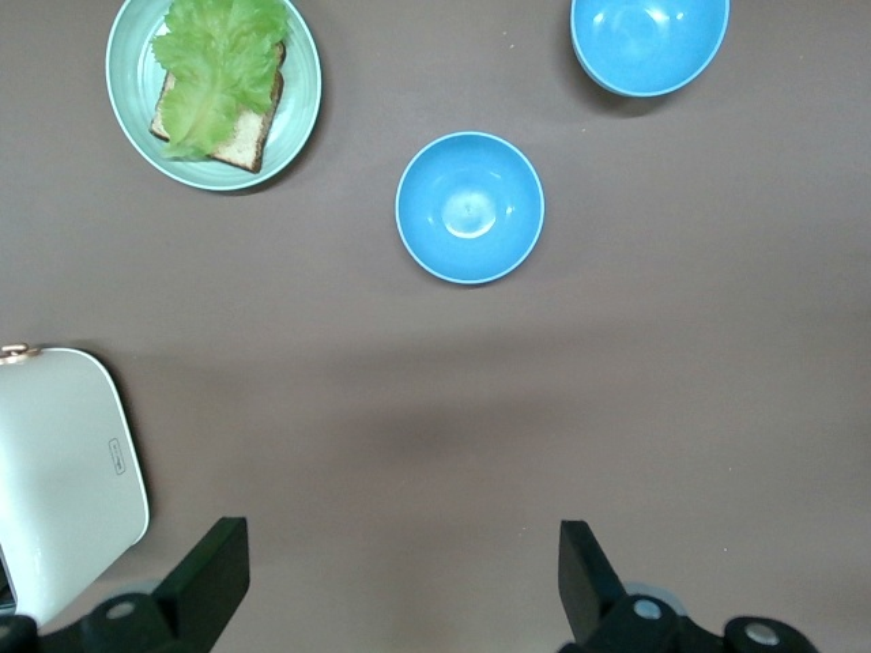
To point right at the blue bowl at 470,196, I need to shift 1.5 inches to the right and 6.4 inches up.
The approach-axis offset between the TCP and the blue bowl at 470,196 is 14.1 inches.
